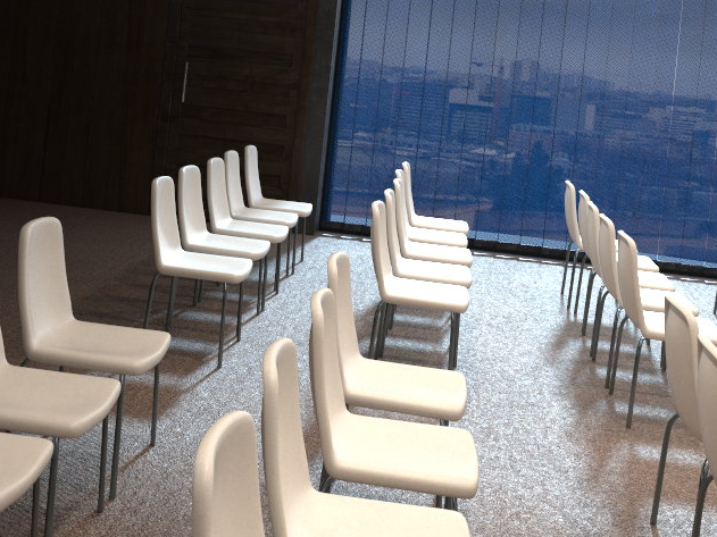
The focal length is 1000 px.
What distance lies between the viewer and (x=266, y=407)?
2.38 m

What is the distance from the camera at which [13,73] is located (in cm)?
929

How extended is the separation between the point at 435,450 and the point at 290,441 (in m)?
0.69

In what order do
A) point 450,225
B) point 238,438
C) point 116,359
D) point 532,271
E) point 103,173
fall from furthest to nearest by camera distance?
point 103,173 > point 532,271 > point 450,225 > point 116,359 > point 238,438

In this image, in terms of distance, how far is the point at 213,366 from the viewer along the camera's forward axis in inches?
209

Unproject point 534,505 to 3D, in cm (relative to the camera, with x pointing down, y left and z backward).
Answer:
(88, -67, -411)

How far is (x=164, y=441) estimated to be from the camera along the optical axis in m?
4.30

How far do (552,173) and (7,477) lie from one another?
23.4 ft

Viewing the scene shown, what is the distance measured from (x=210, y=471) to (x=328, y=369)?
4.85ft

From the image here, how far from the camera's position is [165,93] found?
919 centimetres

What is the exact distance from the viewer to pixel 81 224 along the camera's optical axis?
867 cm

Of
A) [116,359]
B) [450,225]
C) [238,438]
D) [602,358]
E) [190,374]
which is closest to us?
[238,438]

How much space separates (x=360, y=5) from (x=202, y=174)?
2178 millimetres

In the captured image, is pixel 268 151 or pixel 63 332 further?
pixel 268 151

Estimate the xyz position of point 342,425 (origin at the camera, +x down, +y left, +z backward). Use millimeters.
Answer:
(482, 52, -3330)

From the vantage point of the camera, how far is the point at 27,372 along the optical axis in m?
3.47

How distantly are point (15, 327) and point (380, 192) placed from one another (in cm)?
447

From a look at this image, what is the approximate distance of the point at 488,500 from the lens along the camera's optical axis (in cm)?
411

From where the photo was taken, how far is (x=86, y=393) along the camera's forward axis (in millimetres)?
3380

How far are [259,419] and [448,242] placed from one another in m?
2.64

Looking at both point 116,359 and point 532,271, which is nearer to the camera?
point 116,359

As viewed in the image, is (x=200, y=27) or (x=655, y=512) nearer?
(x=655, y=512)

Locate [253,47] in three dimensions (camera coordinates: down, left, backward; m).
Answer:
(-2.03, 0.97, -9.05)
